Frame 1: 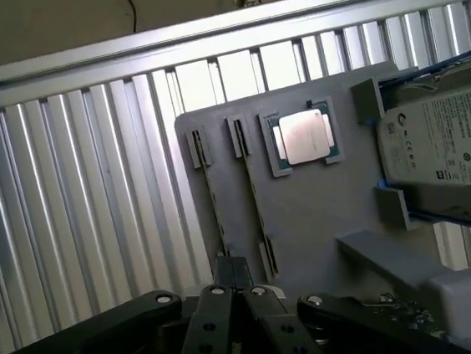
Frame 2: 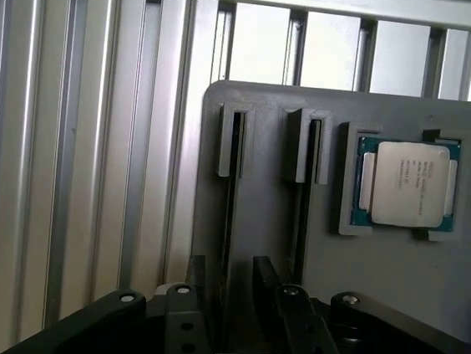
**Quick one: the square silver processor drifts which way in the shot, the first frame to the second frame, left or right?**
Right

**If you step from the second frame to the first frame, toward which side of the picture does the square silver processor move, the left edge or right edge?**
Left edge

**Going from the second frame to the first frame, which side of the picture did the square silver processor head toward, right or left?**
Left

